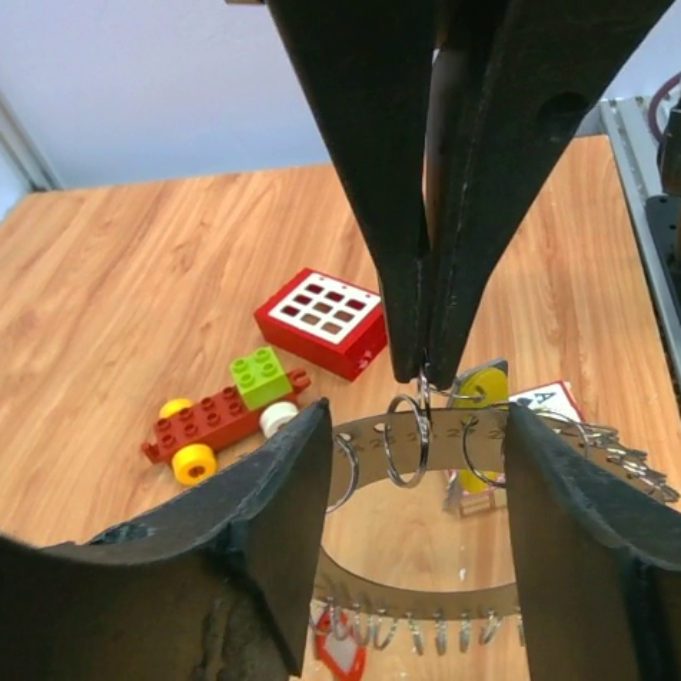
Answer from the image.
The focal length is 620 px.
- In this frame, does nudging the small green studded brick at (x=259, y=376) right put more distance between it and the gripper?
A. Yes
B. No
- B
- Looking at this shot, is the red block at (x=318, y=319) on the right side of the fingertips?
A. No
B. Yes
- A
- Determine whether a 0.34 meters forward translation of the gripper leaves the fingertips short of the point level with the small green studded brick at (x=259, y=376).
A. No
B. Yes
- A
